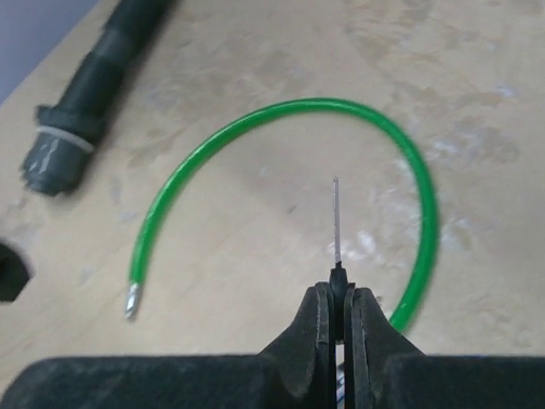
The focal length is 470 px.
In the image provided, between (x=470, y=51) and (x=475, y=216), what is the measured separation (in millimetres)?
157

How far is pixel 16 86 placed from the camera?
28.85 inches

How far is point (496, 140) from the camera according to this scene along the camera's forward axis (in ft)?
1.16

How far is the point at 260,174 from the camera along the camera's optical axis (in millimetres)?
454

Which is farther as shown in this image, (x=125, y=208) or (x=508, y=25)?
(x=125, y=208)

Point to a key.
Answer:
(335, 215)

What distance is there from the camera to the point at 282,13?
20.53 inches

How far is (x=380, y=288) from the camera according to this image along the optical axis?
35.9 cm

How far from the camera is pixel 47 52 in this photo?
2.379 ft

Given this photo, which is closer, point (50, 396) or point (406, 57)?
point (50, 396)

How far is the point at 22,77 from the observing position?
72.7cm

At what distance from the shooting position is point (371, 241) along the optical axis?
37.6 cm

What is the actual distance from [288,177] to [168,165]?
0.15 metres

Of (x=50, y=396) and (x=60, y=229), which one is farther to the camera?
(x=60, y=229)

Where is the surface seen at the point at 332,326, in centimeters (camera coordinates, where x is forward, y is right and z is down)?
(10.6, 1.4, 2.7)

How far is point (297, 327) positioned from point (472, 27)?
39.4 centimetres

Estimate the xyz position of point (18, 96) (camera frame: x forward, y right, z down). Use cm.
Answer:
(69.8, -34.1, -14.7)

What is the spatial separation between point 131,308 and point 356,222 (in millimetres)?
229
